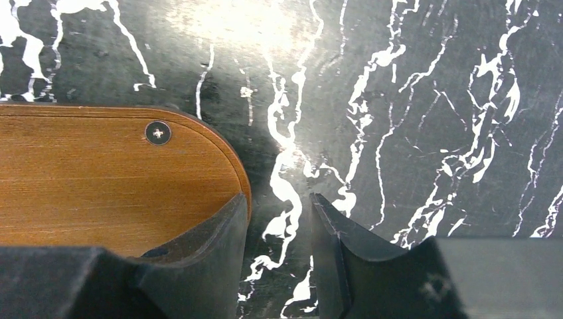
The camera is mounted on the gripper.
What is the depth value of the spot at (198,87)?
About 16 cm from the camera.

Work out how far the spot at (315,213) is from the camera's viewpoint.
It's roughly 12 cm from the lens.

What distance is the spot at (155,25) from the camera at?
I'd estimate 14 cm.

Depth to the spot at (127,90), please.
I'd say 15 cm.

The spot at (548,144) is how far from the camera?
Looks like 24 cm.

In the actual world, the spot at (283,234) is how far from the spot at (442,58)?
That's roughly 16 cm.

